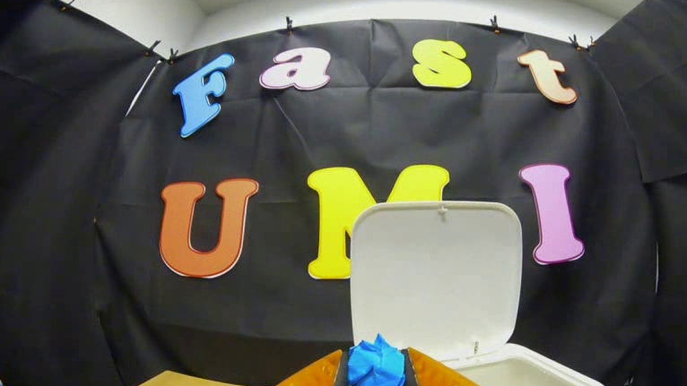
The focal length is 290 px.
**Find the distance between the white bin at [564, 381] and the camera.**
13.7 cm.

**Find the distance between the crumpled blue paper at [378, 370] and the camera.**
10.9 cm.

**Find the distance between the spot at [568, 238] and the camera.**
58.8 cm.

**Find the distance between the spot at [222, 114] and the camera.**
82.3 cm.

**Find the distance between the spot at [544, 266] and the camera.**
59.2 cm.

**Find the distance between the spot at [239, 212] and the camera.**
71.9 cm.

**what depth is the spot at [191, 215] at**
72.4 cm.

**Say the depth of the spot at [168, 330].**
60.9 cm.

